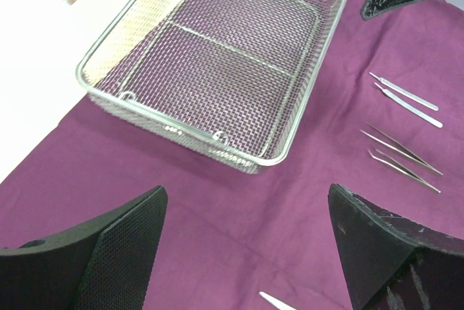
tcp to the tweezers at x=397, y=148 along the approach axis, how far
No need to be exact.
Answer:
19 centimeters
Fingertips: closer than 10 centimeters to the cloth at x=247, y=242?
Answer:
no
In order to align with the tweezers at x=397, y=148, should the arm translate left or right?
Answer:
right
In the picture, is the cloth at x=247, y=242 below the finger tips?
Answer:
yes
